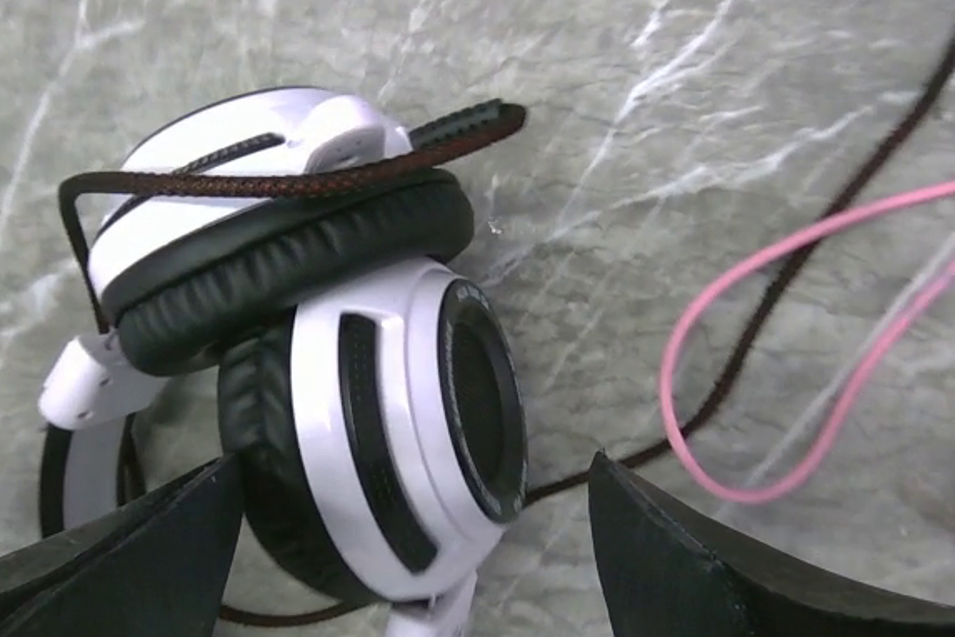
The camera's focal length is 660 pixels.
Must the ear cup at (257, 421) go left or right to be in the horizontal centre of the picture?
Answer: Right
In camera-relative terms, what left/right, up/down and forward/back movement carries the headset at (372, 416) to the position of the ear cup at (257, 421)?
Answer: Left by 2.6 cm; down by 0.1 cm; forward by 0.1 cm
